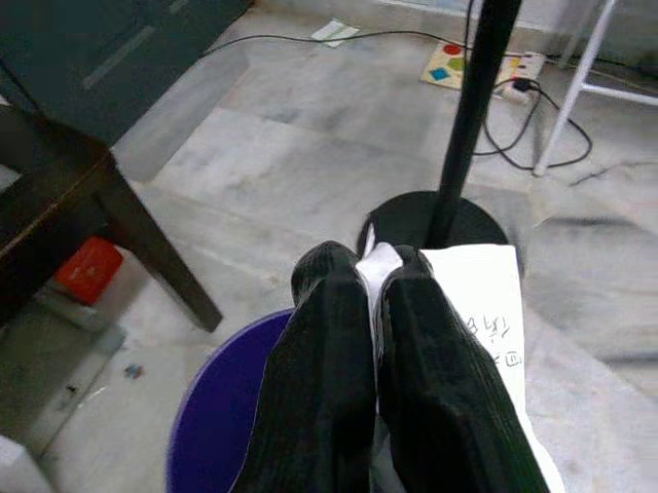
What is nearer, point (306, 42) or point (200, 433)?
point (200, 433)

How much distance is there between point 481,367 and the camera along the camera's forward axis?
6.1 centimetres

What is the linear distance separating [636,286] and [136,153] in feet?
3.482

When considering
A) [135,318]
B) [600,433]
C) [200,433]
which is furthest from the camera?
[135,318]

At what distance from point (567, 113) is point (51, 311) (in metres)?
1.052

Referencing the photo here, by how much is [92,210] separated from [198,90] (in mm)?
753

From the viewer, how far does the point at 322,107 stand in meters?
1.017

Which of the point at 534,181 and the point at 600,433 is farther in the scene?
the point at 534,181

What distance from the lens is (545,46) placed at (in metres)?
1.049

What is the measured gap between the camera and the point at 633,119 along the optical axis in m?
0.940

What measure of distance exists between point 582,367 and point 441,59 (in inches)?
31.65

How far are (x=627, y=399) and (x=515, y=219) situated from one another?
13.86 inches

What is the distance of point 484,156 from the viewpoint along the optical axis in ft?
2.987

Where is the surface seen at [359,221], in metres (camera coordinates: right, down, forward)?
(0.059, -0.045, 0.847)

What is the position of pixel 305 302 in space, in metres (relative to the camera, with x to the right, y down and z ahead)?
(-0.004, 0.010, 0.071)

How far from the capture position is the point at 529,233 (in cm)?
81.1

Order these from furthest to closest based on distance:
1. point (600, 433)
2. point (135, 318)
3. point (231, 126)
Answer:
point (231, 126), point (135, 318), point (600, 433)

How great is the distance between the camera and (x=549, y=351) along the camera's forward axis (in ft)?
2.277

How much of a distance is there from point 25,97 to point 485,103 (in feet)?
2.671

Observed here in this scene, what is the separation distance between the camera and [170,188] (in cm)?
91.7

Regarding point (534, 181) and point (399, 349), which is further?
point (534, 181)

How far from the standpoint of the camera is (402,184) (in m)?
0.886

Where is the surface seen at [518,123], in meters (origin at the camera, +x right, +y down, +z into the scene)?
(0.428, -0.272, 0.948)
